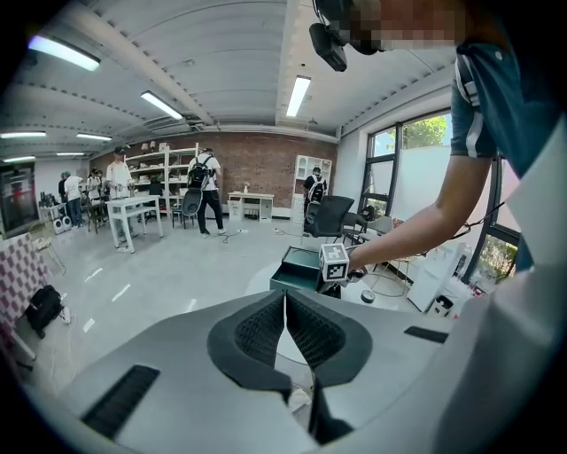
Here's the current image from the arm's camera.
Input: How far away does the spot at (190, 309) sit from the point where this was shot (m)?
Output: around 1.027 metres
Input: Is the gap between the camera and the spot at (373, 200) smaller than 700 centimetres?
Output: yes
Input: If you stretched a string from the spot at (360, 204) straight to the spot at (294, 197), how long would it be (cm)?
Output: around 213.2 centimetres
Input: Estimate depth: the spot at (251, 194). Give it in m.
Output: around 4.025 metres
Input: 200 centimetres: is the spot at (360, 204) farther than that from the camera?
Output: yes
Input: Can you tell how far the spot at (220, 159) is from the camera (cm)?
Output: around 408.1 centimetres
